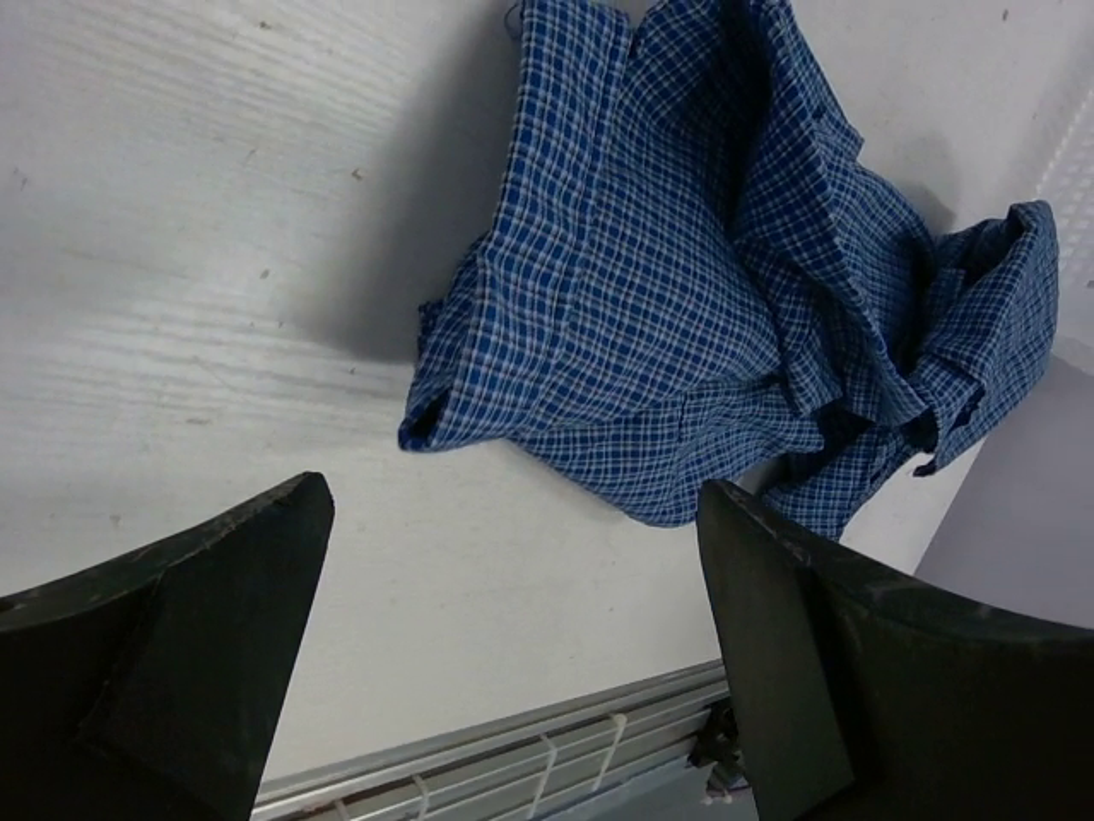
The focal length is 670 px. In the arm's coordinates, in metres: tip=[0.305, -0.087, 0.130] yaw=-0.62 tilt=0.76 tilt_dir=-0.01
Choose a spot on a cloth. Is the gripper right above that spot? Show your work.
Cloth: pixel (696, 298)
Spot straight below the gripper: (319, 344)
Offset right in the image ≈ 0.134 m
Offset up in the image ≈ 0.003 m
Image right, in the arm's axes = (cos(yaw), sin(yaw)) = (cos(-0.62), sin(-0.62)) = (0.814, -0.581)
Image up, in the arm's axes = (-sin(yaw), cos(yaw)) = (0.581, 0.814)
Move = offset right × image right + offset up × image up = 0.134 × (0.814, -0.581) + 0.003 × (0.581, 0.814) = (0.111, -0.075) m
Goal = tip + move = (0.305, -0.087) + (0.111, -0.075) = (0.416, -0.162) m
Length of the move = √(0.111² + (-0.075)²) = 0.134 m
Lined up (within 0.02 m)? 0.134 ≥ 0.02, so no
